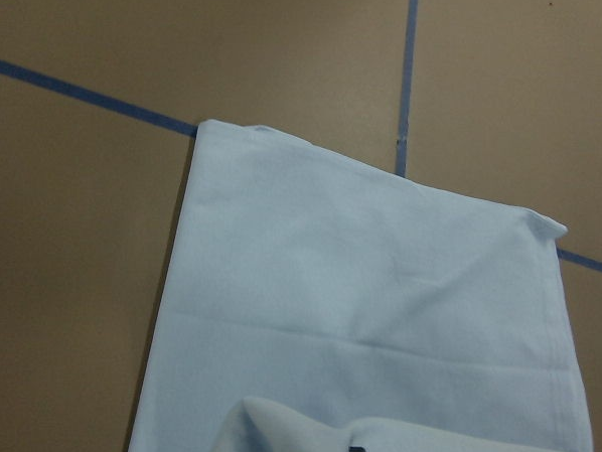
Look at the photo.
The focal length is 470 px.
Query: What depth would a depth sensor at the camera report for the point at (387, 280)? Use centimetres. Roughly is fine.
Result: 37
Query: Need depth of the spot at (254, 58) from the camera. Use centimetres. Roughly is fine.
Result: 39
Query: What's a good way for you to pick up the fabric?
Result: Pinch a raised fold or corner.
Query: how far away is the spot at (536, 193) from the point at (387, 280)
Use centimetres. Roughly is fine.
Result: 20
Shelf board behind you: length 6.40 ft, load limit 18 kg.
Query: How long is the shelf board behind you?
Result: The shelf board is 6.40 ft long.
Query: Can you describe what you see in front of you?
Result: A pale bluish-white piece of fabric is lying on a brown surface marked with dark blue lines. The fabric has a few creases, and its edge is bunched up near the bottom of the view.
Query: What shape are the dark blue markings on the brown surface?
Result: Long, straight, narrow strips.
